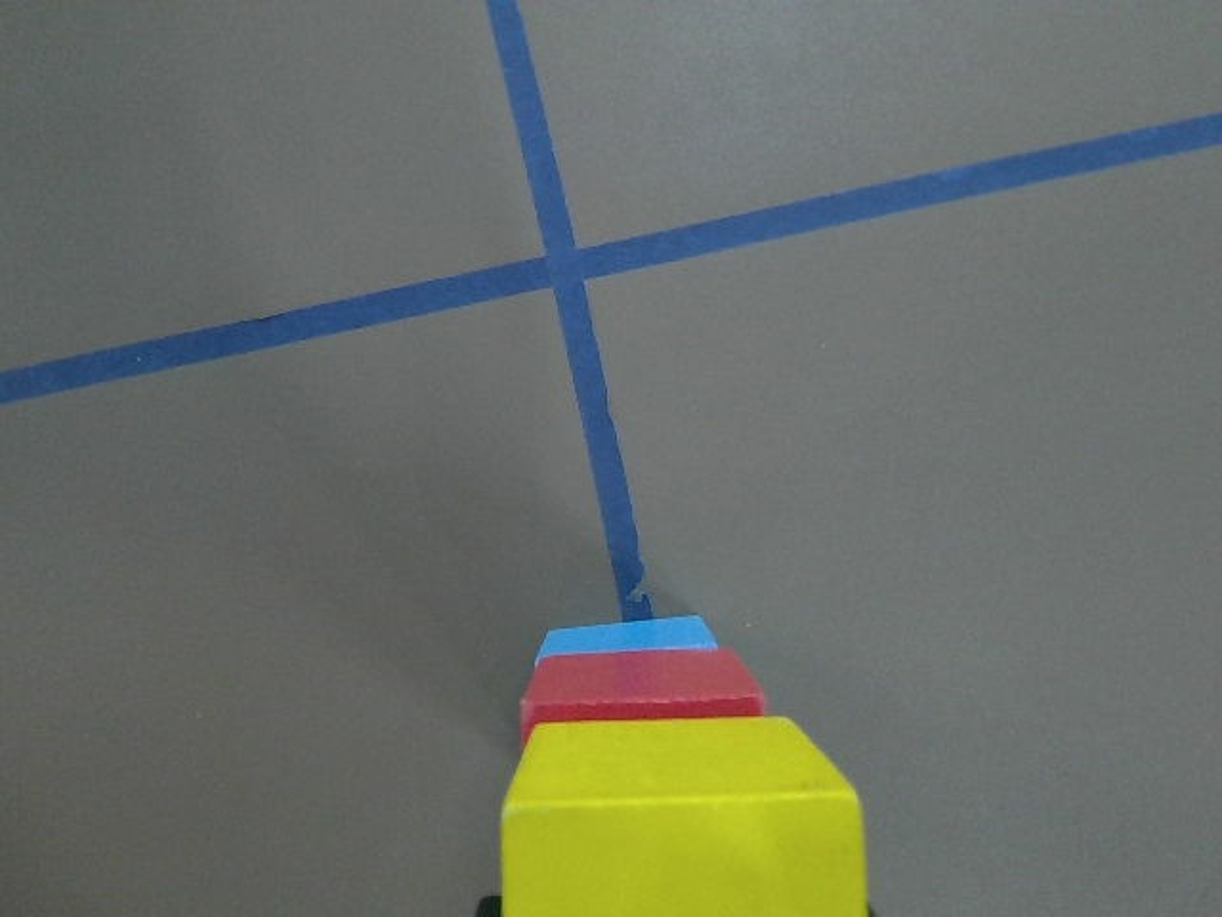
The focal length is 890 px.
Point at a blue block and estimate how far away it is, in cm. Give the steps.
Location: (684, 631)
Edge pixels: (541, 645), (709, 631)
Apparent span = sqrt((709 - 541)**2 + (645 - 631)**2) = 169 px
Physical span ~ 4.8 cm
Depth = focal length * physical span / apparent span = 890 * 4.8 / 169 = 25.3 cm
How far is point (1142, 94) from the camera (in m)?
0.280
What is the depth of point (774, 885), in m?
0.134
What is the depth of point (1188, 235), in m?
0.279
